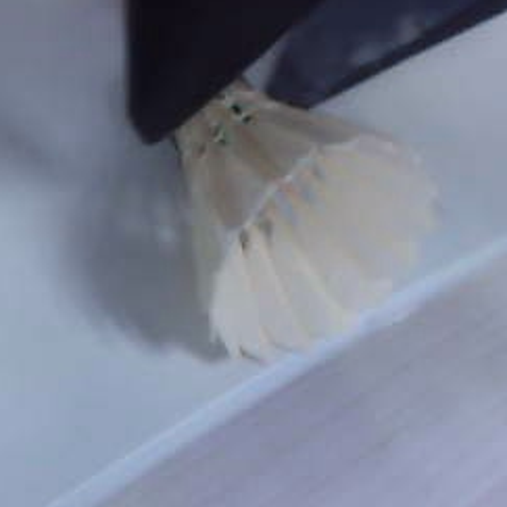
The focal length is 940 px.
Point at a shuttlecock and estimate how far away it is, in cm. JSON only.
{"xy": [311, 211], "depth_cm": 26.7}
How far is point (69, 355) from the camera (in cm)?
23.2
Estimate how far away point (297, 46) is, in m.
0.24
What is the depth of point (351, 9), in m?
0.23
